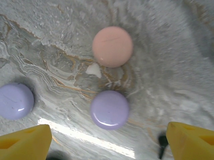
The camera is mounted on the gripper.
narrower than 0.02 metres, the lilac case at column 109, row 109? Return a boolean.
False

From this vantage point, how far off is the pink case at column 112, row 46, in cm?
15.3 centimetres.

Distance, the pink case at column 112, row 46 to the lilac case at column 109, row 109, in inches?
2.9 inches.

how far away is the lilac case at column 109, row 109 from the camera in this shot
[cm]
15.6 centimetres.

